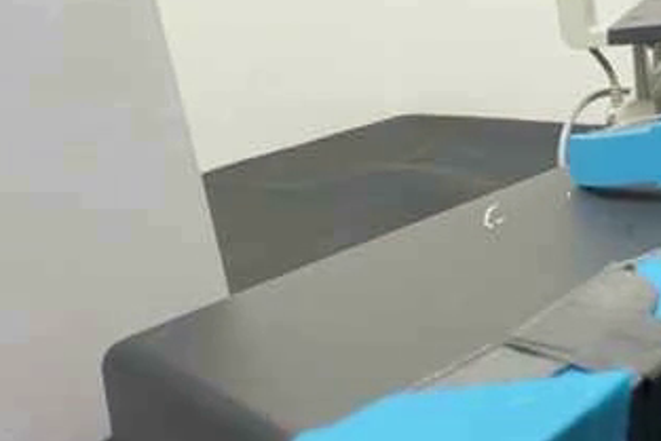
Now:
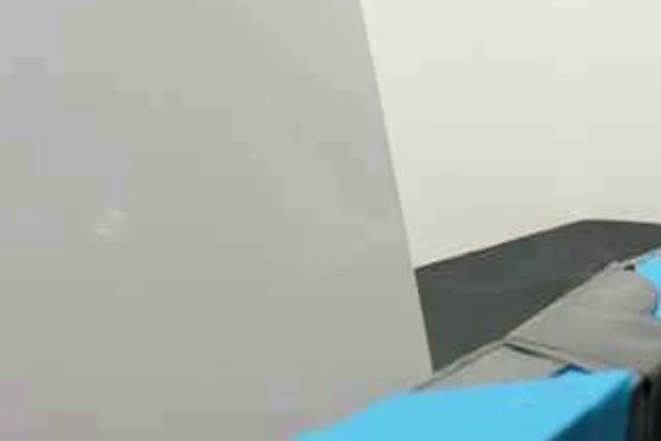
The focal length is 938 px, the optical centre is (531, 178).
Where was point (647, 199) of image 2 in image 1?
[464, 93]
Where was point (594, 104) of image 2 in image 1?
out of view
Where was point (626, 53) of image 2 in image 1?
out of view
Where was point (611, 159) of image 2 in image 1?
[427, 52]
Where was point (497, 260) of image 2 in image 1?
[309, 156]
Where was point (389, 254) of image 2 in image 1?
[162, 122]
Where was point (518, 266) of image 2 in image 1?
[331, 161]
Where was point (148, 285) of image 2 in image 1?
out of view
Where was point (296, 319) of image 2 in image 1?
[52, 191]
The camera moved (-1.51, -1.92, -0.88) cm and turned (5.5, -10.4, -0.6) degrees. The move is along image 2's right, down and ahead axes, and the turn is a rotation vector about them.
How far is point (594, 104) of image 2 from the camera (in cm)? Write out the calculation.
In image 1: out of view, so can't triangulate
Depth by eye ≈ 119.5 cm
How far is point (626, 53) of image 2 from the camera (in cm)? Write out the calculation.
In image 1: out of view, so can't triangulate
Depth by eye ≈ 113.9 cm
